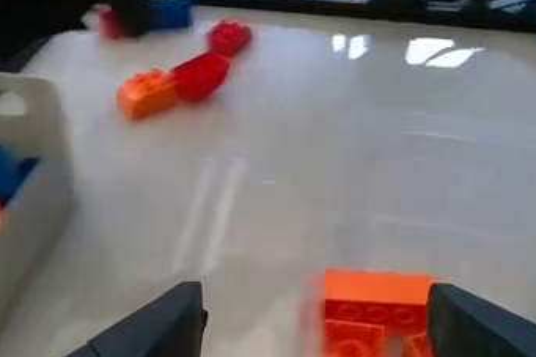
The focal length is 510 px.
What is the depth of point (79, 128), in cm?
43.2
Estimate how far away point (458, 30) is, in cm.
54.9
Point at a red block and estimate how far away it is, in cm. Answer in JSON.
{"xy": [198, 74], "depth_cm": 44.9}
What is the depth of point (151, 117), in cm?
44.3
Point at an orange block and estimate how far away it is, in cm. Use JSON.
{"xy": [146, 92], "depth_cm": 43.4}
